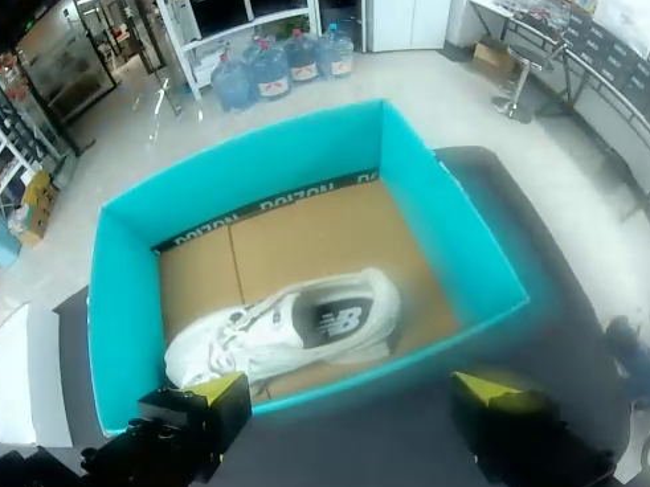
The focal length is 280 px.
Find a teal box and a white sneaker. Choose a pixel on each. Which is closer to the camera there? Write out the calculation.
Teal box: pixel (301, 152), depth ≈ 33.4 cm
White sneaker: pixel (336, 319), depth ≈ 29.4 cm
Comparison: 29.4 < 33.4
Answer: white sneaker
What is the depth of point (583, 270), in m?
1.21
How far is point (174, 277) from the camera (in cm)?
36.9
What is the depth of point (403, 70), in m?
1.91
